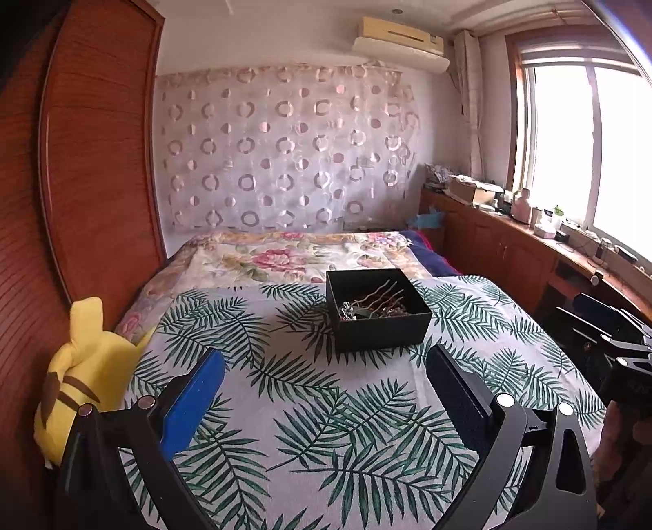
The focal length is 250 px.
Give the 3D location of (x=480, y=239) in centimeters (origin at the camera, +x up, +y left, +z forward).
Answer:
(18.9, -107.9, 151.2)

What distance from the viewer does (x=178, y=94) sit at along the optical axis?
149.8cm

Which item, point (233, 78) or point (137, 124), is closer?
point (137, 124)

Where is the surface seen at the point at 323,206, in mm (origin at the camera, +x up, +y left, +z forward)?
(516, 25, 2185)

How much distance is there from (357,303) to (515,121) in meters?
2.100

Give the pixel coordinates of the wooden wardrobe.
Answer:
(97, 163)

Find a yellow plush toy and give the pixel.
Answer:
(87,371)

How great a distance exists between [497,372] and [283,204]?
205.8 cm

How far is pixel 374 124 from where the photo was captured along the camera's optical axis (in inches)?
75.19

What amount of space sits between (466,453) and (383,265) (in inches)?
41.83

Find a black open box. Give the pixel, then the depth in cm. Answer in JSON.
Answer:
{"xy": [379, 323], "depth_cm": 30.0}

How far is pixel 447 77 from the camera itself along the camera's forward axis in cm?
175.5

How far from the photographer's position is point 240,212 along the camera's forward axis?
2.075m

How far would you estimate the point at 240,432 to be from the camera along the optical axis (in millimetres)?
204

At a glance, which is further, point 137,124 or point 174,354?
point 137,124

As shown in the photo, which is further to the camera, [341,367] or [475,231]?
[475,231]

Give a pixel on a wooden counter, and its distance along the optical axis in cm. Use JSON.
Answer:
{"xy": [530, 241], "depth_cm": 107.7}

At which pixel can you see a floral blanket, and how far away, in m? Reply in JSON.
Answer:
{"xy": [285, 257], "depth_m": 1.269}

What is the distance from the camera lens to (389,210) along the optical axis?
225.3cm

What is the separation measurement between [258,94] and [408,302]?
2063 mm

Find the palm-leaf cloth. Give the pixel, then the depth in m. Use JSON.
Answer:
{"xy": [310, 416], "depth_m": 0.231}

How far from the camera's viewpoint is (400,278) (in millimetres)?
410

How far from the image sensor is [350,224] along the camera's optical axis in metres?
2.288
